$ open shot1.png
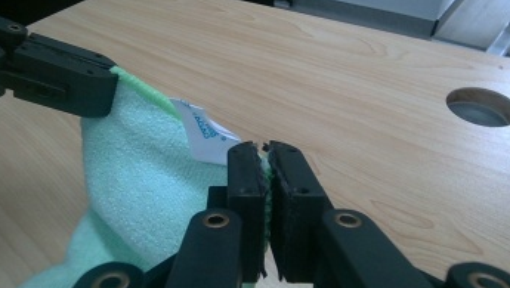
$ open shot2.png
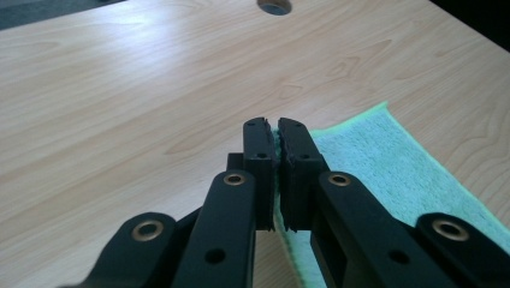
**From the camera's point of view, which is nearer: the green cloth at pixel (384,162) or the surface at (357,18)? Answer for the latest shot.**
the green cloth at pixel (384,162)

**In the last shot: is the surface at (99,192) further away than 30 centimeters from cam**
no

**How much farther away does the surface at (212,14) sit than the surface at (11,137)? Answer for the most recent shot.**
11.5 centimeters

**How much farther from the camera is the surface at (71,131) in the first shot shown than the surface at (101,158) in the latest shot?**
6.9 centimeters

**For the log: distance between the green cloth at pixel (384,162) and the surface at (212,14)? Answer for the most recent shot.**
26.0 centimeters

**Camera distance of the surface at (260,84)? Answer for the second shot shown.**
27.3 centimeters

